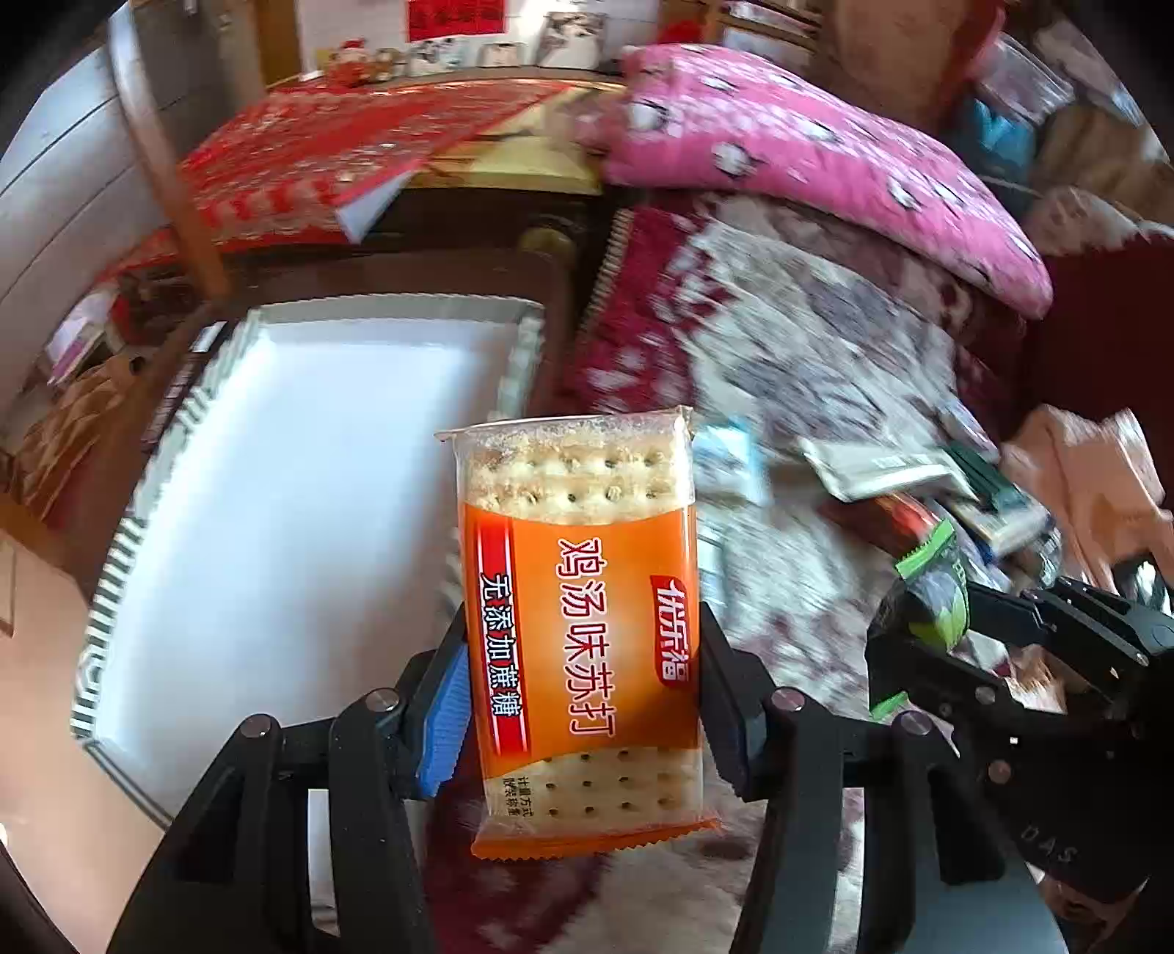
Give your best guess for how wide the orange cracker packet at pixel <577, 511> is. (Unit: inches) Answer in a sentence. My estimate is 2.1 inches.
